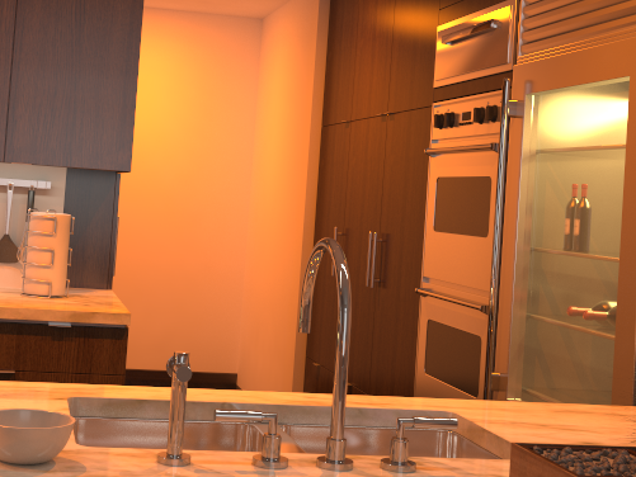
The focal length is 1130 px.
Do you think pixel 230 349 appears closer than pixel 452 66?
No

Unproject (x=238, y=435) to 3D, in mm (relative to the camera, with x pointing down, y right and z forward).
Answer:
(379, -156, 2202)

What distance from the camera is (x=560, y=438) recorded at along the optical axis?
2124 mm

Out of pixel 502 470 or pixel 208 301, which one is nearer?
pixel 502 470

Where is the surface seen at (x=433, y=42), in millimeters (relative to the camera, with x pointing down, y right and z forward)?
(-822, 483, 4714)

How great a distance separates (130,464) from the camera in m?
1.64

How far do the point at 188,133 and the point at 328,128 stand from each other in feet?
6.05

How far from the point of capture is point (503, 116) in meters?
3.83

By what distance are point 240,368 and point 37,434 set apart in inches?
251

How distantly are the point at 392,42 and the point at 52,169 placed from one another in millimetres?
1839

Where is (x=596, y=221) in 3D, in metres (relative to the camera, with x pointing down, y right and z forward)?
(-0.05, 0.80, 3.34)

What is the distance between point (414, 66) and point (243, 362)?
3.44 m

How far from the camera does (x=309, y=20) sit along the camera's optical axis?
6587mm

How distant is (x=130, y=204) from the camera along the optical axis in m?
7.75

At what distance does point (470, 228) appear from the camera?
13.8 ft

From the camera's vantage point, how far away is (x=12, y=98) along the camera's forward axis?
3.83 m

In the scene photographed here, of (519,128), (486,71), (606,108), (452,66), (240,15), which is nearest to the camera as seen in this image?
(606,108)

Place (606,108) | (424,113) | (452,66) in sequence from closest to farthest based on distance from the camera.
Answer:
1. (606,108)
2. (452,66)
3. (424,113)

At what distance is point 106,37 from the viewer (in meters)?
3.90

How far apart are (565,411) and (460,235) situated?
75.4 inches

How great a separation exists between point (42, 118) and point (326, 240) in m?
2.29

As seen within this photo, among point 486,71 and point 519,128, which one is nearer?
point 519,128

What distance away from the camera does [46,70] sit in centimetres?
385
